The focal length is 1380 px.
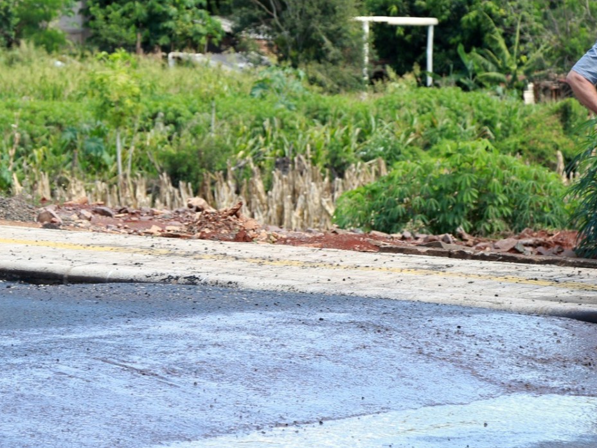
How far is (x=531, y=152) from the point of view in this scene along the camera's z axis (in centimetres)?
2497

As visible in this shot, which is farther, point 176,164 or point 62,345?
point 176,164

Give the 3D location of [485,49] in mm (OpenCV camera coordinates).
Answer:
(6092, -5672, 44770)

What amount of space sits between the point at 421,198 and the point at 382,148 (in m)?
8.12

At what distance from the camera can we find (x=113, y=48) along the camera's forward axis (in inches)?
1943

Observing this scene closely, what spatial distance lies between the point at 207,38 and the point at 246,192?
115 ft

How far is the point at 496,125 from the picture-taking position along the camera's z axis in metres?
27.8

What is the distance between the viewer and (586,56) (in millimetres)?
8783

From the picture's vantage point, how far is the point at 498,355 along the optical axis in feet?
23.1

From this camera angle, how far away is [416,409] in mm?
5952

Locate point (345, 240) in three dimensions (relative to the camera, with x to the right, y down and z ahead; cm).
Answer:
(42, 14, 1226)

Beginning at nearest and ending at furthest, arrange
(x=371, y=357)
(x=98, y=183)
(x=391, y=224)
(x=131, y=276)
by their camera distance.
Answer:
(x=371, y=357) < (x=131, y=276) < (x=391, y=224) < (x=98, y=183)

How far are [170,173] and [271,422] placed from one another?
13.6 m

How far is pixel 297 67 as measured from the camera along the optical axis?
44088mm

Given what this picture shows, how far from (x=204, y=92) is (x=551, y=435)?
2444 centimetres

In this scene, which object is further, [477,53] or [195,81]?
[477,53]

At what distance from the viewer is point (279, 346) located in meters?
7.09

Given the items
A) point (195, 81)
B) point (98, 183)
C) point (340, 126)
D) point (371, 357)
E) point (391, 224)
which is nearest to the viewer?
point (371, 357)

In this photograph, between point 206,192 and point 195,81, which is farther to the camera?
point 195,81

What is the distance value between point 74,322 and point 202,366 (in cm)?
151

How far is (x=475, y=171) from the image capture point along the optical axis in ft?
43.5

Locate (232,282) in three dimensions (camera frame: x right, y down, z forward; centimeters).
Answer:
(-45, 40, 935)

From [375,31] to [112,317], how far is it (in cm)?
4291
